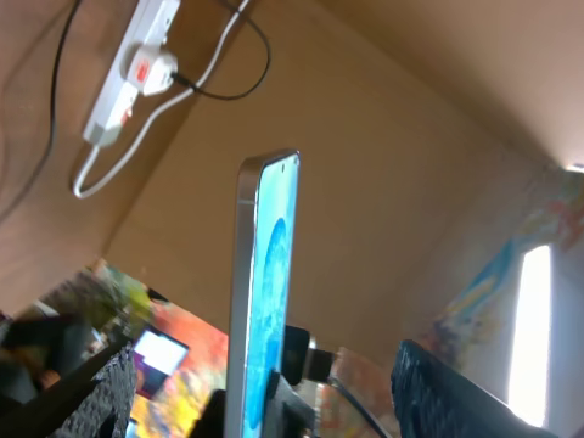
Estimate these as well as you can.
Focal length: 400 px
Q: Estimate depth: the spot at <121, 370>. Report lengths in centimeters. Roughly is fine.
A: approximately 8 centimeters
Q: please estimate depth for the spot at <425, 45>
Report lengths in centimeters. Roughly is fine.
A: approximately 70 centimeters
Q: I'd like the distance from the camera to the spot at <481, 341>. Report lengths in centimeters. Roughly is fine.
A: approximately 292 centimeters
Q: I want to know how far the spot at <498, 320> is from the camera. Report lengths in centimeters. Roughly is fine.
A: approximately 288 centimeters
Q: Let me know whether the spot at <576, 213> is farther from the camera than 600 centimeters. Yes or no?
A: no
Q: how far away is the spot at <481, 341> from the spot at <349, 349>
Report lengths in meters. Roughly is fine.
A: approximately 2.31 meters
